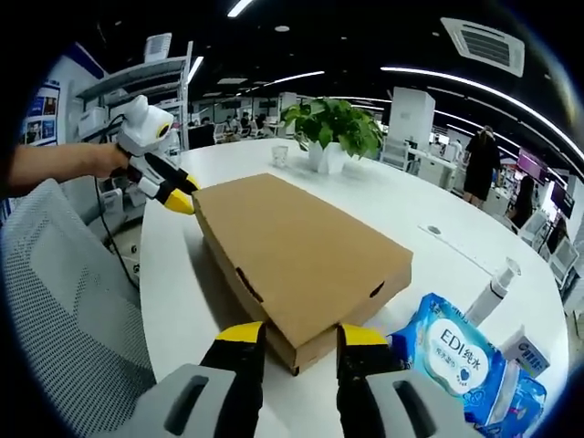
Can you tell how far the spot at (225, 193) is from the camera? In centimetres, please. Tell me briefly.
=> About 25.8 cm.
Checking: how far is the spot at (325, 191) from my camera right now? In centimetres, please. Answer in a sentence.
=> It's 55.1 cm away.
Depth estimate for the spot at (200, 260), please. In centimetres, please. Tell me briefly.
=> Close to 27.8 cm.
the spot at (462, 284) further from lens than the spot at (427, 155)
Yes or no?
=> no
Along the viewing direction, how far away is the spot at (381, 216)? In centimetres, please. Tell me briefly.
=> Around 44.5 cm.
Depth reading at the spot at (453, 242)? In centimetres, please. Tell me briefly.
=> Approximately 37.4 cm.
